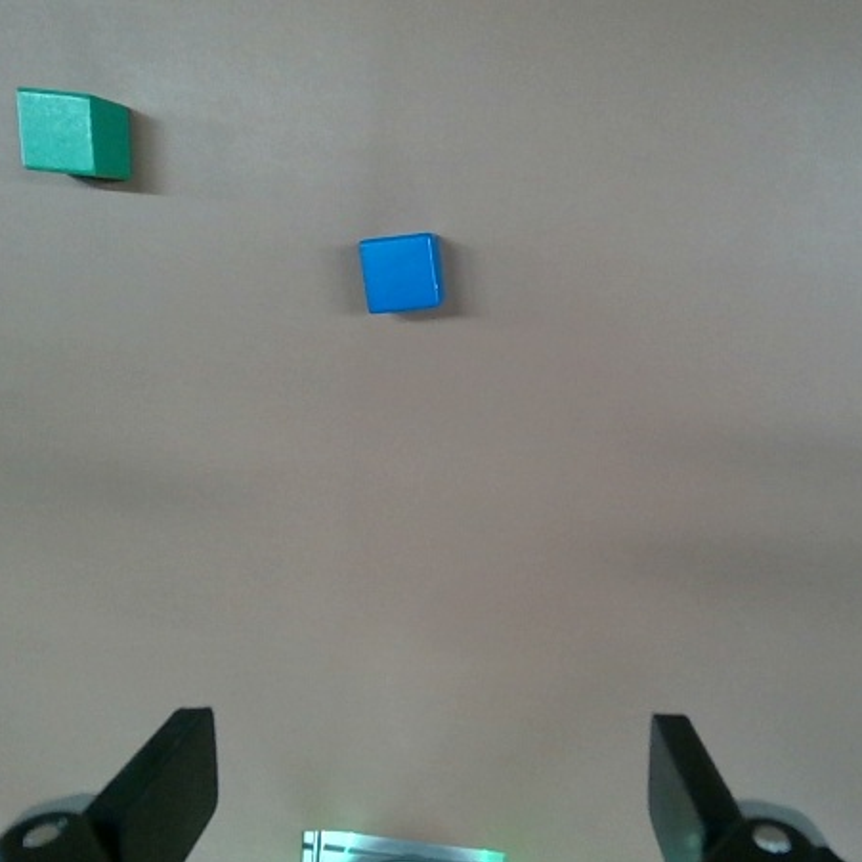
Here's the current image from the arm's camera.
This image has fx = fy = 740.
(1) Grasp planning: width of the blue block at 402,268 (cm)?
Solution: 5.3 centimetres
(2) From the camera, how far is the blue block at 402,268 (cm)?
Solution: 50.5 centimetres
